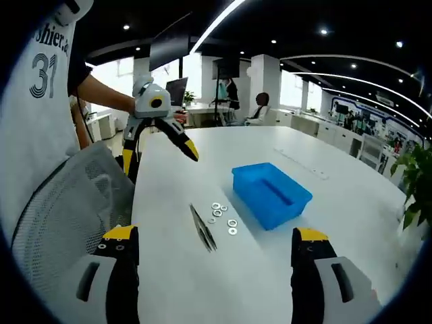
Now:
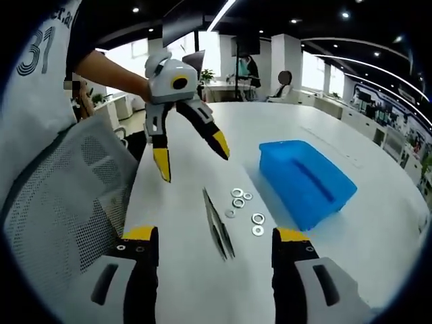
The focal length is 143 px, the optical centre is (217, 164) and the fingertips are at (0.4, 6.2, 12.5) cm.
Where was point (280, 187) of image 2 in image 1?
[249, 200]
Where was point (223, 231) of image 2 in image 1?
[207, 232]
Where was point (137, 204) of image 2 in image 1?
[134, 217]
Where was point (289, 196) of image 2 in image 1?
[255, 206]
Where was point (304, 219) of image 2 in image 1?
[268, 222]
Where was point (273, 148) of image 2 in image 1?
[244, 171]
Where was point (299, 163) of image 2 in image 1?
[267, 181]
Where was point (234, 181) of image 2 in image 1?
[213, 198]
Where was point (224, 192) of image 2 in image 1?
[205, 205]
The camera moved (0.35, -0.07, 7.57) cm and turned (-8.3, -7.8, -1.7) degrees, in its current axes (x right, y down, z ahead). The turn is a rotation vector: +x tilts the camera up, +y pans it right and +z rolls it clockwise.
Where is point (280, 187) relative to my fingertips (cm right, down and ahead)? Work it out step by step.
In image 1: (249, 200)
Lens distortion: too large to triangulate
Estimated depth ≈ 20.9 cm
Right of the camera ≈ 9.9 cm
Down from the camera ≈ 3.6 cm
Offset = (right, down, depth) − fingertips = (9.9, 3.6, 20.9) − (0.4, 6.2, 12.5) = (9.5, -2.6, 8.4) cm
Between the fingers? no
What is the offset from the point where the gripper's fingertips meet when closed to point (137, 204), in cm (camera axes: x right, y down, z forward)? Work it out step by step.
In image 1: (134, 217)
Lens distortion: too large to triangulate
Estimated depth ≈ 20.4 cm
Right of the camera ≈ -13.4 cm
Down from the camera ≈ 6.5 cm
Offset = (right, down, depth) − fingertips = (-13.4, 6.5, 20.4) − (0.4, 6.2, 12.5) = (-13.8, 0.3, 7.9) cm
Between the fingers? no
